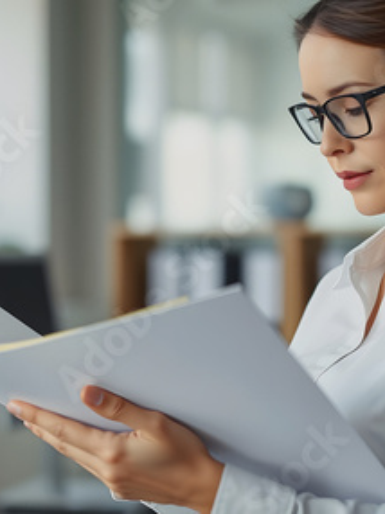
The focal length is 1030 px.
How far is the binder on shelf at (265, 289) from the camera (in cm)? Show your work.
Endpoints: (271, 248), (271, 321)
Real size ≈ 29.7 cm
Apparent size = 321 - 248 = 73 px
Depth = focal length · real size / apparent size = 1030 · 29.7 / 73 = 419.1 cm
